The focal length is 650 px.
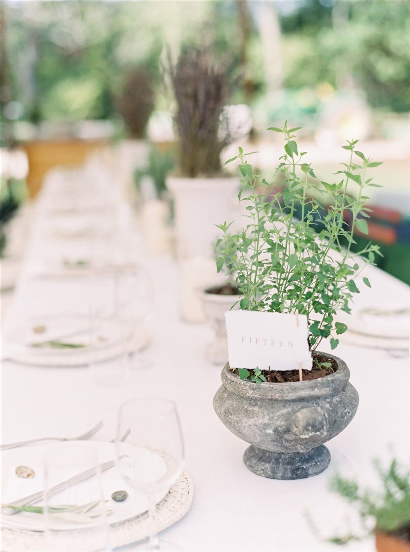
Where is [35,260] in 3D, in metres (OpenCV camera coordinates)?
(-0.60, -0.05, 2.29)

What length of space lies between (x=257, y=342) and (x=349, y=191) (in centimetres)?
198

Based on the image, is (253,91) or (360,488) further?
(253,91)

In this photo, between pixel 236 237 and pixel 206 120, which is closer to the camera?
pixel 236 237

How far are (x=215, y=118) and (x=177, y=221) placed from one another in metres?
0.34

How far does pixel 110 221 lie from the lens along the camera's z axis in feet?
10.0

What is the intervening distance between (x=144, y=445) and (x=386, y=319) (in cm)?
91

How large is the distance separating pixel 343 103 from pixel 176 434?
17.8 metres

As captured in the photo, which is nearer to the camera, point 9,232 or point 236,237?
point 236,237

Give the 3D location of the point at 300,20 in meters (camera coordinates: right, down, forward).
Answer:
(3.43, -9.12, 23.12)

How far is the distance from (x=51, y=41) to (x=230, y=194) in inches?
887

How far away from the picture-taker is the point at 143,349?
4.58 feet

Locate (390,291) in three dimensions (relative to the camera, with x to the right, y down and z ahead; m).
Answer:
(0.52, 0.04, 1.80)

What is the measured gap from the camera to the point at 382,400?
43.3 inches

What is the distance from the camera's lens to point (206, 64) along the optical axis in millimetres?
1977

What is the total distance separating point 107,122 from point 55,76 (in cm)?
495

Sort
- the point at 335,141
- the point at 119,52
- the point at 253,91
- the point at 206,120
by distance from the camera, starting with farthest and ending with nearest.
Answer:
the point at 119,52
the point at 335,141
the point at 253,91
the point at 206,120

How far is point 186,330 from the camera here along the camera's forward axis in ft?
5.08

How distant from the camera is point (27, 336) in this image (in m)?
1.43

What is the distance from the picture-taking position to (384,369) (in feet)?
4.08

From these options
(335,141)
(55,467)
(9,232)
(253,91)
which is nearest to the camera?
(55,467)

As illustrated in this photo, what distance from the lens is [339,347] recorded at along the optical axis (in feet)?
3.70

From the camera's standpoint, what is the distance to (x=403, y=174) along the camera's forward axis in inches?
454
